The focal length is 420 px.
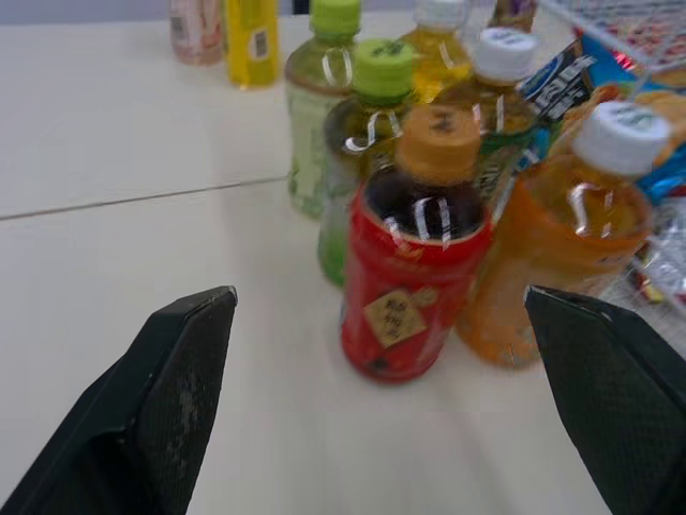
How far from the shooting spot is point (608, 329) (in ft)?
0.24

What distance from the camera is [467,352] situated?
25.9 cm

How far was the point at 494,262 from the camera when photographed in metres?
0.22

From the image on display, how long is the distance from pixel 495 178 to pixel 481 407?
0.429 ft

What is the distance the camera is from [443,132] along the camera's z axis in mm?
156

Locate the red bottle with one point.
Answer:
[413,268]

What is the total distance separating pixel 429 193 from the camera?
0.17m

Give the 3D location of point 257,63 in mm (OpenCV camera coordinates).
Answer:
(-94, -214, 458)

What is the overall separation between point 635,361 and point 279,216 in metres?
0.29

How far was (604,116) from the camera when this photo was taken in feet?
0.54

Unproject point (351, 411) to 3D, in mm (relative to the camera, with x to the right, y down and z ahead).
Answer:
(4, 82, 230)

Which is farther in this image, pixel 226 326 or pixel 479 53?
pixel 479 53

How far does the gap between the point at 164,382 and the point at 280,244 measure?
0.840 ft

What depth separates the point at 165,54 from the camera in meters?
0.52

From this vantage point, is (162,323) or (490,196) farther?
(490,196)

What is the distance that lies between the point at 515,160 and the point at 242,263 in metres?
0.19

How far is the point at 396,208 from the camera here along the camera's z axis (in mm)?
172

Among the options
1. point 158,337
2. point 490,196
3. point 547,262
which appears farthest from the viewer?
point 490,196
